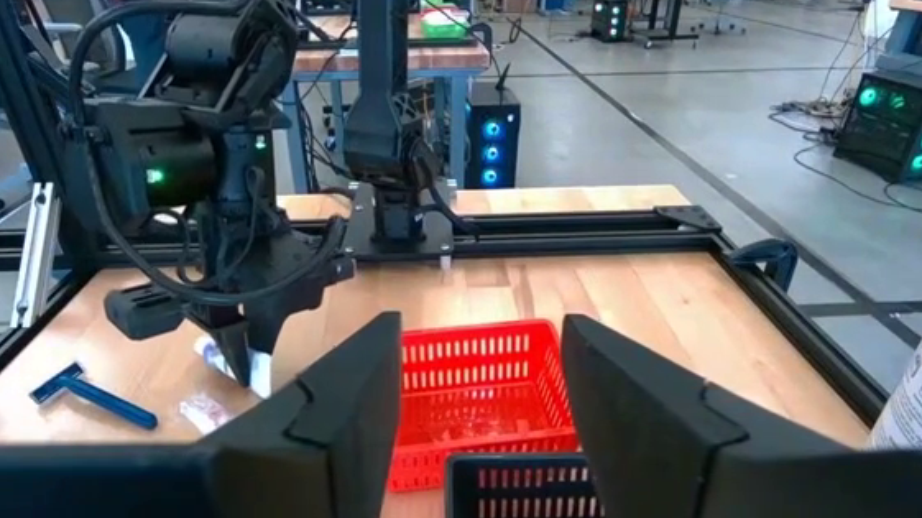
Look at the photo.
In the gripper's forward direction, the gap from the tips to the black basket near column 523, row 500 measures 155 mm.
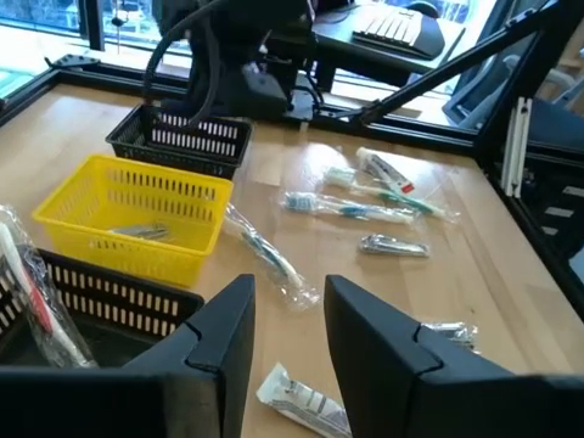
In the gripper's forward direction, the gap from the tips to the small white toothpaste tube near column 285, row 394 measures 122 mm.
